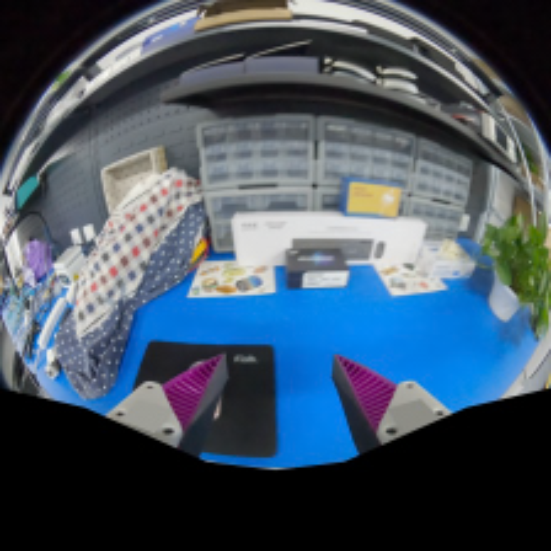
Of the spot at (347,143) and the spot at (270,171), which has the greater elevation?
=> The spot at (347,143)
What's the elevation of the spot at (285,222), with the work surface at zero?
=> About 12.7 centimeters
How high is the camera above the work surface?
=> About 33.4 centimeters
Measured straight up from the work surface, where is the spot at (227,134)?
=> About 34.9 centimeters
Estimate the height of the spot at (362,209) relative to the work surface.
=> About 16.5 centimeters
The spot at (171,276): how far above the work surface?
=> About 4.0 centimeters
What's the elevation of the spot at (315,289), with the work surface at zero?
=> About 0.0 centimeters
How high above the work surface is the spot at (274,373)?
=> About 0.0 centimeters
